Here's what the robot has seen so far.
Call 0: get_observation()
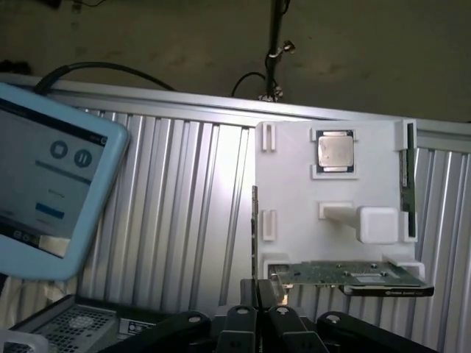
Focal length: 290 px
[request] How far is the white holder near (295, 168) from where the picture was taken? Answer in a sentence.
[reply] The depth of the white holder near (295, 168) is 14.6 in.
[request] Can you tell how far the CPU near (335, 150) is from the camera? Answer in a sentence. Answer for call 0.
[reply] The image puts the CPU near (335, 150) at a depth of 14.0 in.
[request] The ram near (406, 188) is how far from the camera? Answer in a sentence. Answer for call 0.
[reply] The ram near (406, 188) has a depth from the camera of 13.7 in.
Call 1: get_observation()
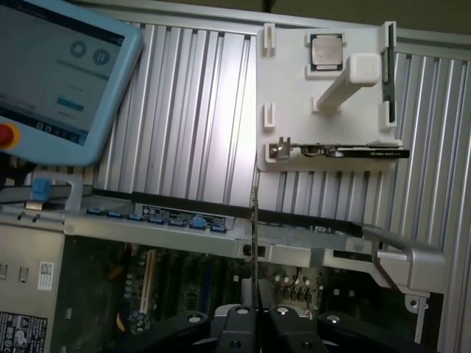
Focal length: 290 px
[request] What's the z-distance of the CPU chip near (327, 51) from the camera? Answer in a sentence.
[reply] The CPU chip near (327, 51) is at a depth of 16.0 in.
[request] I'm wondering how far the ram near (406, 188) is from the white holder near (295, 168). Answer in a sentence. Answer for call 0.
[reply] The distance of the white holder near (295, 168) from the ram near (406, 188) is about 5.3 in.
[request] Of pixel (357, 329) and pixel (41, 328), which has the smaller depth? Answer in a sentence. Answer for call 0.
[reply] Of pixel (357, 329) and pixel (41, 328), the camera is closer to pixel (357, 329).
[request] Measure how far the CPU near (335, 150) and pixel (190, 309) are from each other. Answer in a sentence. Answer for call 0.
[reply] The segment joining the CPU near (335, 150) and pixel (190, 309) has a length of 10.9 in.
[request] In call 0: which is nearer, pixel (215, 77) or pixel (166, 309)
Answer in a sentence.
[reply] Weighing pixel (215, 77) against pixel (166, 309) for camera distance, the nearer is pixel (166, 309).
